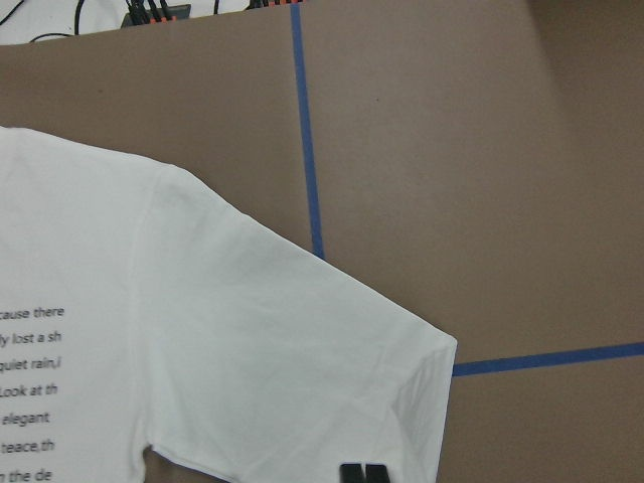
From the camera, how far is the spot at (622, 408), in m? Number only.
0.370

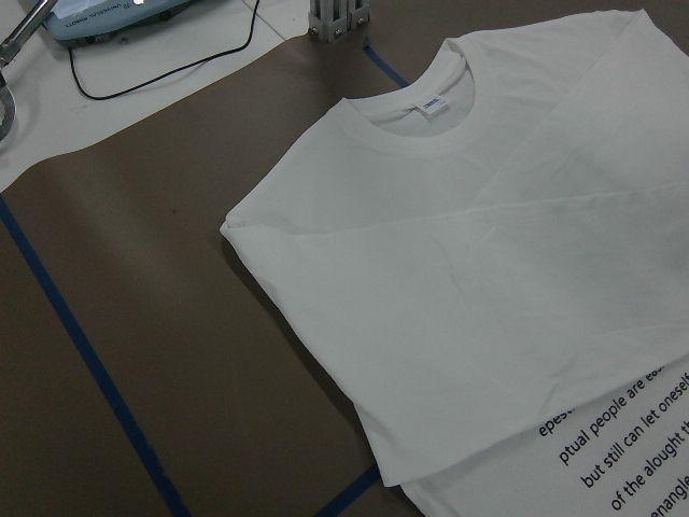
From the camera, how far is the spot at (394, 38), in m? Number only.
0.572

